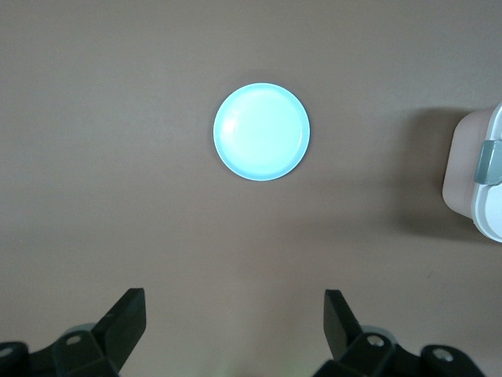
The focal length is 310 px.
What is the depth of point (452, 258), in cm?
62.7
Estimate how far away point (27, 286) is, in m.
0.673
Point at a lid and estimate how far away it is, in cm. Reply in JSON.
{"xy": [487, 199], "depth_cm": 45.2}
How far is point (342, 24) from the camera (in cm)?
56.7
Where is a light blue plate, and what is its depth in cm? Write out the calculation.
Pixel: (262, 129)
Edges: (261, 83), (261, 180)
Span in pixels = 180 − 83 = 97 px
Physical span ≈ 18.5 cm
Distance = focal length × physical span ÷ span in pixels = 310 × 18.5 ÷ 97 = 59.1 cm
